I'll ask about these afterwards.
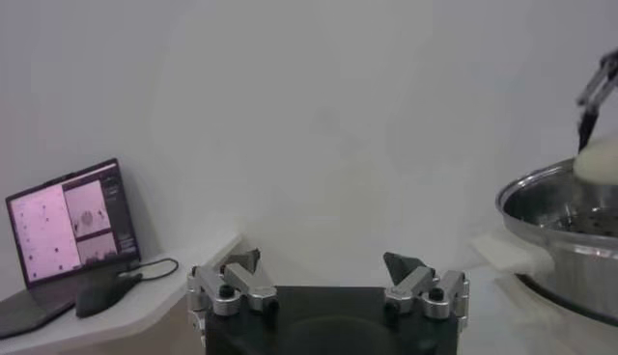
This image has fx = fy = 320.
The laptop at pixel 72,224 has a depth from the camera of 765mm.
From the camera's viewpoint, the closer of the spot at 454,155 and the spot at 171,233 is the spot at 454,155.
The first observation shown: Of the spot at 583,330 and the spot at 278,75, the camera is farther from the spot at 278,75.
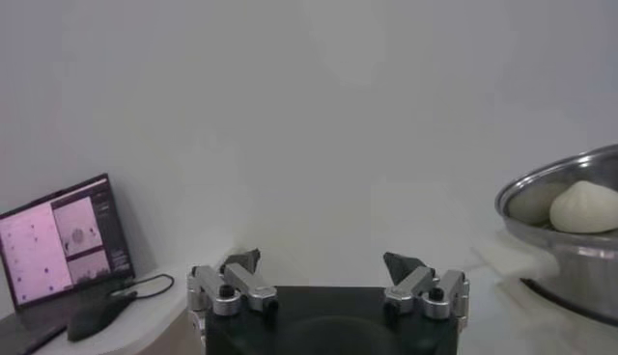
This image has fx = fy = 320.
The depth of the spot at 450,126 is 617mm.
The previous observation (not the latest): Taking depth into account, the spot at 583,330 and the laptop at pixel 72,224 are 953mm apart.
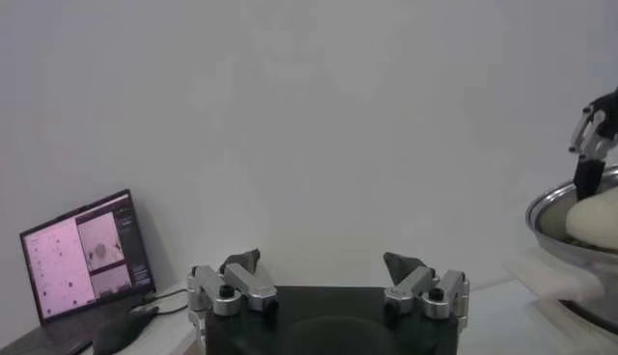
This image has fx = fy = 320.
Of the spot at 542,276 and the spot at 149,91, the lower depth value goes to the spot at 542,276.
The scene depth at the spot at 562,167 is 582mm.
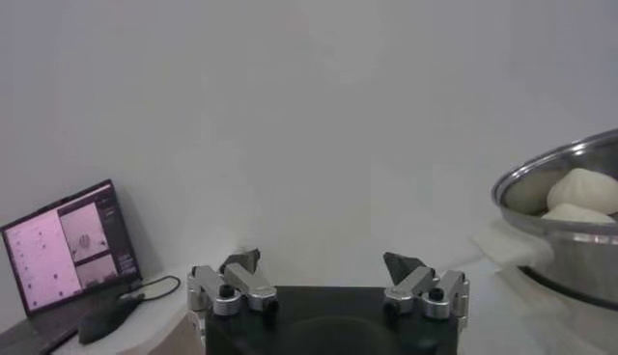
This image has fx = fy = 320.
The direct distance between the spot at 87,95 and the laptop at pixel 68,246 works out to 365mm.
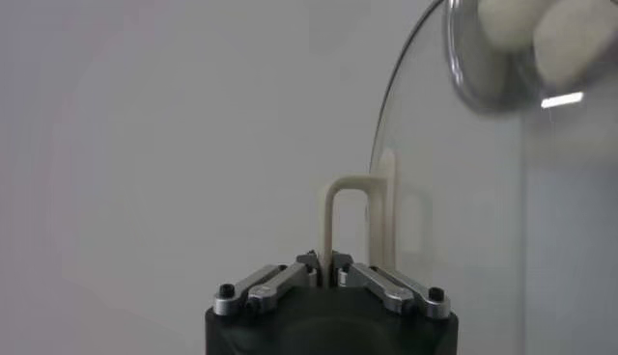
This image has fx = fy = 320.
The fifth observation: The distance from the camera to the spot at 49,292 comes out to 575mm.
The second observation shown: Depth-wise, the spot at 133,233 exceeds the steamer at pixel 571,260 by 498mm.
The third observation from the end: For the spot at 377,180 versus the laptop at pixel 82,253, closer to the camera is the spot at 377,180.
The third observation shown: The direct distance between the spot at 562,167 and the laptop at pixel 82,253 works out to 1055mm.
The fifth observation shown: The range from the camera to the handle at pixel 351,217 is 550mm.
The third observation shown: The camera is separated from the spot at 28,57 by 767mm.
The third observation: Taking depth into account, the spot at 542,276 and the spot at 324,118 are 462mm apart.
